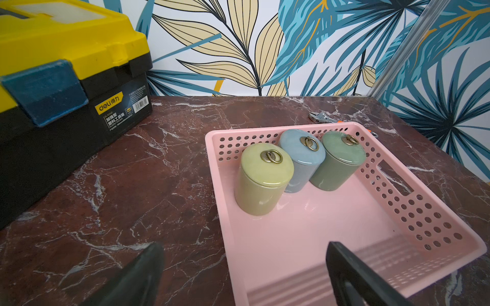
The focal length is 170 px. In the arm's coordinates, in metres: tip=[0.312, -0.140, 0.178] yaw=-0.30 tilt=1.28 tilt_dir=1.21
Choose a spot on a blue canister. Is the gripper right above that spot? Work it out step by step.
Blue canister: at (303, 147)
Where the gripper would land: (218, 299)
Offset right in the image: about 0.110 m
Offset up in the image: about 0.171 m
Image right, in the arm's axes = (cos(yaw), sin(yaw)) = (cos(-0.30), sin(-0.30)) = (0.955, -0.296)
Image up, in the arm's axes = (-sin(yaw), cos(yaw)) = (0.296, 0.955)
Move = offset right * image right + offset up * image up = 0.110 * (0.955, -0.296) + 0.171 * (0.296, 0.955) = (0.156, 0.131) m
Goal = tip + move = (0.312, -0.140) + (0.156, 0.131) = (0.468, -0.009) m
Length of the move = sqrt(0.156^2 + 0.131^2) = 0.204 m
Lined up (within 0.02 m)? 0.204 >= 0.02, so no
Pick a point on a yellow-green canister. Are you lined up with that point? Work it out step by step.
Yellow-green canister: at (266, 170)
Where the gripper would land: (218, 299)
Offset right in the image: about 0.044 m
Offset up in the image: about 0.118 m
Image right, in the arm's axes = (cos(yaw), sin(yaw)) = (cos(-0.30), sin(-0.30)) = (0.955, -0.296)
Image up, in the arm's axes = (-sin(yaw), cos(yaw)) = (0.296, 0.955)
Move = offset right * image right + offset up * image up = 0.044 * (0.955, -0.296) + 0.118 * (0.296, 0.955) = (0.077, 0.100) m
Goal = tip + move = (0.312, -0.140) + (0.077, 0.100) = (0.389, -0.040) m
Length of the move = sqrt(0.077^2 + 0.100^2) = 0.126 m
Lined up (within 0.02 m)? 0.126 >= 0.02, so no
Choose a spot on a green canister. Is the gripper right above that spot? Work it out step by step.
Green canister: at (346, 153)
Where the gripper would land: (218, 299)
Offset right in the image: about 0.190 m
Offset up in the image: about 0.175 m
Image right, in the arm's axes = (cos(yaw), sin(yaw)) = (cos(-0.30), sin(-0.30)) = (0.955, -0.296)
Image up, in the arm's axes = (-sin(yaw), cos(yaw)) = (0.296, 0.955)
Move = offset right * image right + offset up * image up = 0.190 * (0.955, -0.296) + 0.175 * (0.296, 0.955) = (0.233, 0.111) m
Goal = tip + move = (0.312, -0.140) + (0.233, 0.111) = (0.545, -0.029) m
Length of the move = sqrt(0.233^2 + 0.111^2) = 0.258 m
Lined up (within 0.02 m)? 0.258 >= 0.02, so no
